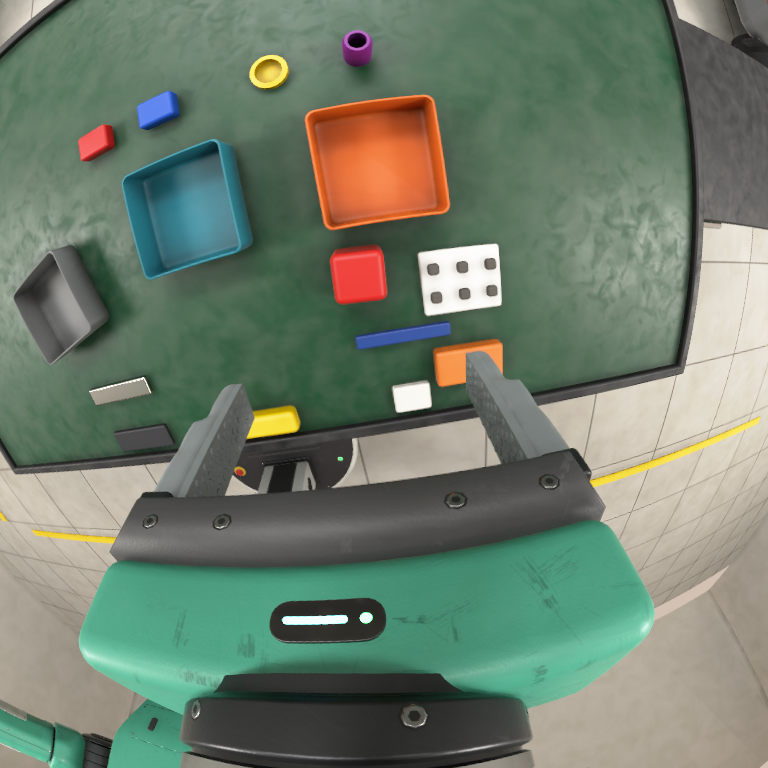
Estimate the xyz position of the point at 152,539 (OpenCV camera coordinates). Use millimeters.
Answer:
(-52, 35, 66)

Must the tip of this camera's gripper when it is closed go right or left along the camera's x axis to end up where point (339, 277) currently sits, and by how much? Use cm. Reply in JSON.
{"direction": "left", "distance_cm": 3.3}

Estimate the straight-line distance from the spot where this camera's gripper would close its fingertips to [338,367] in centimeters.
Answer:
31.4

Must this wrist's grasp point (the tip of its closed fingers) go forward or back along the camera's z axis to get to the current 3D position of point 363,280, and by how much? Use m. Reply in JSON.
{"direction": "forward", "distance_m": 0.202}

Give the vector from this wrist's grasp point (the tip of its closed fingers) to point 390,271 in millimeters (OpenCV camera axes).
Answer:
(21, -134, 254)

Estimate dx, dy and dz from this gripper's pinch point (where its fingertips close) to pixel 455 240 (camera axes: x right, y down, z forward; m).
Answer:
(0.098, -0.171, 0.239)

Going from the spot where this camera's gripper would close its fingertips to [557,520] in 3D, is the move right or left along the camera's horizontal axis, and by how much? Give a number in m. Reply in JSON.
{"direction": "right", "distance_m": 0.046}

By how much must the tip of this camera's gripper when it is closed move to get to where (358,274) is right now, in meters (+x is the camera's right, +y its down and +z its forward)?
(-0.013, -0.114, 0.199)

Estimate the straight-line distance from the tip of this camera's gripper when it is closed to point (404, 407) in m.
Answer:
0.335

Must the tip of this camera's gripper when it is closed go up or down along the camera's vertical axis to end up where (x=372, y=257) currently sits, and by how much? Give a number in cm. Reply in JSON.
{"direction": "up", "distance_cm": 13.0}

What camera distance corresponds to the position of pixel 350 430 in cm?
50.6

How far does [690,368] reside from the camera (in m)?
1.589

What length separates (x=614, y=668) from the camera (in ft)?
11.593

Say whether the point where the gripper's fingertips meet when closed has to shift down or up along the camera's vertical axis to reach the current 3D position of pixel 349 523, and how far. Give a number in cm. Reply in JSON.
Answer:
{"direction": "down", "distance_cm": 2.6}

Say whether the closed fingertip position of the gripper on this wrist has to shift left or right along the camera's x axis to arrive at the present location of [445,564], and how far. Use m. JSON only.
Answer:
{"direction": "right", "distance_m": 0.024}

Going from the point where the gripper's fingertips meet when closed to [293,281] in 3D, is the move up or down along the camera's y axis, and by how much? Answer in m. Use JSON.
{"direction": "up", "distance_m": 0.124}

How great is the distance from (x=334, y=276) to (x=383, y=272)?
0.051m

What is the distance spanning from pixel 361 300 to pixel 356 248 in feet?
0.195

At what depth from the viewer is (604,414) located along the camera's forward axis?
1684 millimetres

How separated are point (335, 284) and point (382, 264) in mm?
53
